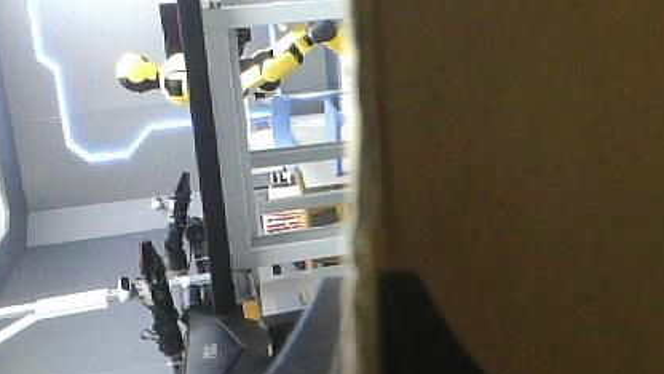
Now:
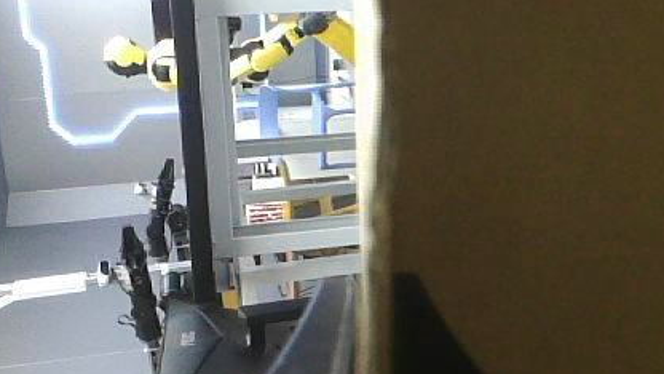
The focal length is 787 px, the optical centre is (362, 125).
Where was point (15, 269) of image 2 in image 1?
[37, 288]
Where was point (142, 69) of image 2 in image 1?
[155, 84]
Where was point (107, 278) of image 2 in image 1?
[128, 294]
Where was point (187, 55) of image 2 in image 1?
[198, 68]
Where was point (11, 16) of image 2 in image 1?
[24, 38]
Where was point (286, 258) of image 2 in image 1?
[305, 266]
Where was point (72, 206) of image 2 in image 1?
[92, 224]
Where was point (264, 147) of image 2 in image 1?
[278, 157]
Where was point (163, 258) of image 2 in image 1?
[183, 271]
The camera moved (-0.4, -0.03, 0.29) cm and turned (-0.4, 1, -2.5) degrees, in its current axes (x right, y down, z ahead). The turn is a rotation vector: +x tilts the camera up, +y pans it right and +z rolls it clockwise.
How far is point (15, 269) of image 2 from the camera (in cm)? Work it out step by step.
Same point in image 1: (37, 288)
Lens distortion: small
Corrected for the turn = (37, 288) rotated by (0.4, -1, 2.5) degrees = (15, 269)
Shift in x = 15 − 15 = 0 px, too small to triangulate
Depth by eye ≈ 493.7 cm
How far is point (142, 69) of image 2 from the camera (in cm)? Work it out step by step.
Same point in image 1: (155, 84)
Lens distortion: small
Corrected for the turn = (155, 84) rotated by (0.4, -1, 2.5) degrees = (142, 69)
Shift in x = 142 − 142 = 0 px, too small to triangulate
Depth by eye ≈ 327.8 cm
